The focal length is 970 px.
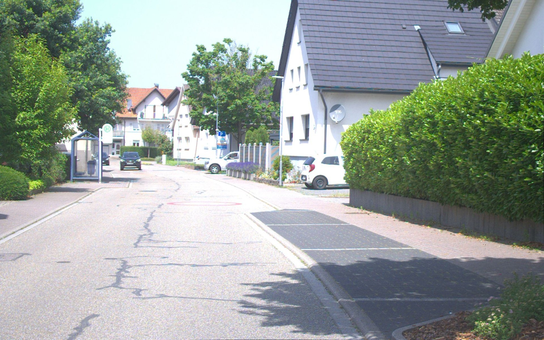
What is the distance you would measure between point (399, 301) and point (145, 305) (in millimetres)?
2666

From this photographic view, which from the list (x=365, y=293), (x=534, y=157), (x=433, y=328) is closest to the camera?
(x=433, y=328)

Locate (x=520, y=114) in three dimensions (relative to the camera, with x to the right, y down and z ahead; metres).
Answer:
(4.01, -0.83, 15.55)

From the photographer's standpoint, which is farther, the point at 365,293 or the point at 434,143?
the point at 434,143

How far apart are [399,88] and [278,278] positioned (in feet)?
105

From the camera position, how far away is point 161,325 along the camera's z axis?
8.93m

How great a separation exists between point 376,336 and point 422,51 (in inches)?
1523

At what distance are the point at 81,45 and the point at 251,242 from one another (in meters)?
35.8

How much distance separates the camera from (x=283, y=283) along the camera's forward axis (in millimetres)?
11841

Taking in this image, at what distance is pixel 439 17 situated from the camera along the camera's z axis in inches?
1874

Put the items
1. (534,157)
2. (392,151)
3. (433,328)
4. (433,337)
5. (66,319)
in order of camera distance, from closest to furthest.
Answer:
(433,337) → (433,328) → (66,319) → (534,157) → (392,151)

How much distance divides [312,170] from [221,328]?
33113mm

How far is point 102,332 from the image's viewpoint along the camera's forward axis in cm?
851

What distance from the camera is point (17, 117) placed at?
3455 centimetres

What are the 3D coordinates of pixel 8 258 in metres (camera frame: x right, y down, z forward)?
(-3.95, 1.37, 14.63)

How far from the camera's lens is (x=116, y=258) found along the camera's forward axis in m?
14.7

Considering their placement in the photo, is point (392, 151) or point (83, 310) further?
point (392, 151)

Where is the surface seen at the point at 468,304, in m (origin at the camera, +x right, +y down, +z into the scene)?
(2.06, 1.42, 10.08)

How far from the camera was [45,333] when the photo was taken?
8409 mm

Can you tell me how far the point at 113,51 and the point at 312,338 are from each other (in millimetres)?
45741

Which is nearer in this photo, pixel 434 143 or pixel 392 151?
pixel 434 143

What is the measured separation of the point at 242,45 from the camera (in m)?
78.1

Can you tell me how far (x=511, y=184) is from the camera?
643 inches
